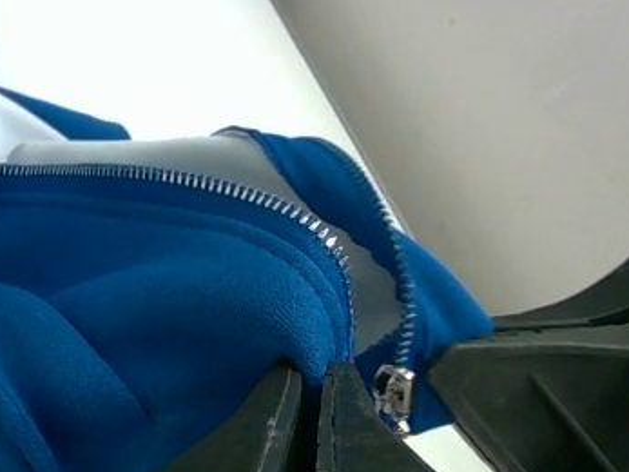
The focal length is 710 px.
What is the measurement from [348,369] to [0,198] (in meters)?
0.096

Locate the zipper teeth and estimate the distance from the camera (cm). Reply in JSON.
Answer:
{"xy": [183, 180], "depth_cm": 15.8}

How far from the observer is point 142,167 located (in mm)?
163

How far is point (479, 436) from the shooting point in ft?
0.605

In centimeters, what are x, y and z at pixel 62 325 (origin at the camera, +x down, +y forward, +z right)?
(1.8, 14.4, -5.1)

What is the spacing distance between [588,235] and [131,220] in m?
0.735

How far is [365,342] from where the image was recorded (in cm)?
16.3

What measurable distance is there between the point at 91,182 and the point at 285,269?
0.175 feet

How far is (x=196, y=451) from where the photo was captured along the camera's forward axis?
0.094 meters

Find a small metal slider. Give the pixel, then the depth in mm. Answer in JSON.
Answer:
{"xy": [392, 394], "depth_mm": 168}

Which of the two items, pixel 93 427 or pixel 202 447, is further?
pixel 93 427

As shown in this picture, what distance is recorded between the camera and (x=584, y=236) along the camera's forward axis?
2.645 feet

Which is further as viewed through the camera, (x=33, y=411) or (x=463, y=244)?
(x=463, y=244)

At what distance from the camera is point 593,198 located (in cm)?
79.8

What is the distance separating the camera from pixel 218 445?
0.096m

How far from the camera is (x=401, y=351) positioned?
6.58 inches

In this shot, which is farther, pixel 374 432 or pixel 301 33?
pixel 301 33

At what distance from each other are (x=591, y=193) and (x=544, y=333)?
646mm

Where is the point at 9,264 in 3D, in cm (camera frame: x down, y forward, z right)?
(0.7, 16.5, -7.0)
